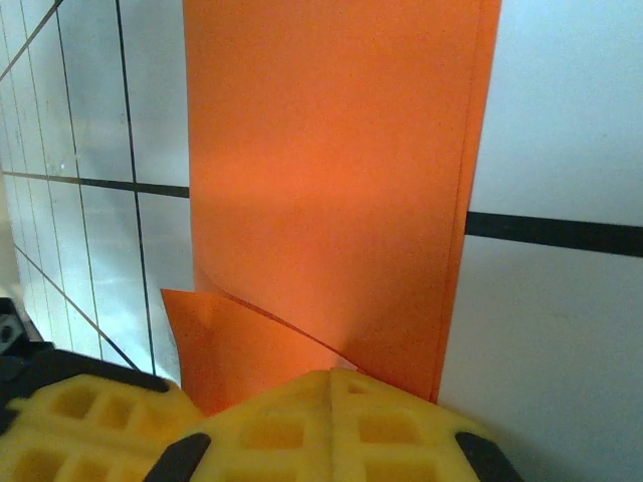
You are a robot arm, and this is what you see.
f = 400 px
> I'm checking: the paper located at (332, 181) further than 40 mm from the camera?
Yes.
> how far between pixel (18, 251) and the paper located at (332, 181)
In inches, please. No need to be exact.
My estimate is 24 in.
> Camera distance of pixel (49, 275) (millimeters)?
It's roughly 381 mm from the lens.
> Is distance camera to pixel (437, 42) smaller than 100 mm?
Yes.
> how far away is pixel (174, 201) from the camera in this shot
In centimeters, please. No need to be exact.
Around 15 cm.
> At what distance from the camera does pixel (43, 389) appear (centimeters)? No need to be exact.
11 cm from the camera.
